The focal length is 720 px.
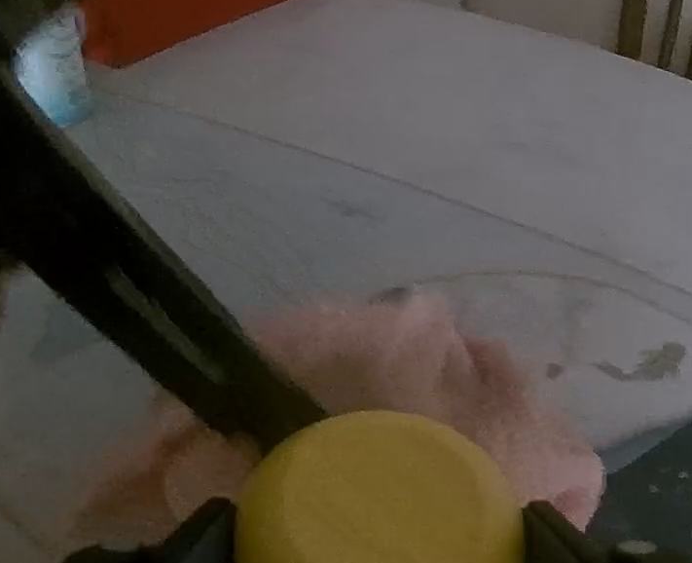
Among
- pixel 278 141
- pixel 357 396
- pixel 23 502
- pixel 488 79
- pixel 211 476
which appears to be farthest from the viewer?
pixel 488 79

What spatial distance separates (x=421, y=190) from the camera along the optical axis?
0.429 metres

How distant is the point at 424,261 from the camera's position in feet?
1.233

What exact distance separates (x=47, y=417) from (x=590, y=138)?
390mm

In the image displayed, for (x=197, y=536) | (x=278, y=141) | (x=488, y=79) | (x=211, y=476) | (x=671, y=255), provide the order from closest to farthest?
(x=197, y=536), (x=211, y=476), (x=671, y=255), (x=278, y=141), (x=488, y=79)

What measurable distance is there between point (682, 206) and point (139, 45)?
45.7cm

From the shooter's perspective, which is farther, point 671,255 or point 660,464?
point 671,255

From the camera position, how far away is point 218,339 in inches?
5.56

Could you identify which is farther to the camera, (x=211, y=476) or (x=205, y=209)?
(x=205, y=209)

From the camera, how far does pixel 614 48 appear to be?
1222 mm

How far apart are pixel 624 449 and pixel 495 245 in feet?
0.467

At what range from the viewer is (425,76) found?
555 millimetres

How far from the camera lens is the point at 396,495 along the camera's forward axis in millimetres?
107

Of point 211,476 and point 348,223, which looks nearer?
point 211,476

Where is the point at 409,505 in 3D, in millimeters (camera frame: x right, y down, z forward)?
(10, 34, 106)

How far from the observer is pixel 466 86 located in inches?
21.38

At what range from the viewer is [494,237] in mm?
392

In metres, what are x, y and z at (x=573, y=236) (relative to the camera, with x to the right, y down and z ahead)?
(0.127, -0.027, 0.393)

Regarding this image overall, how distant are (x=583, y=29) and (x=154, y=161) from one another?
1035 millimetres

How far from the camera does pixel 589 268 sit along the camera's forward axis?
14.59 inches

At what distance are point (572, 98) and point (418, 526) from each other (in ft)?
1.612

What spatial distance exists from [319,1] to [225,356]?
638mm

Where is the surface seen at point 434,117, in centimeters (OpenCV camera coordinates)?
(6.1, -11.6, 50.1)
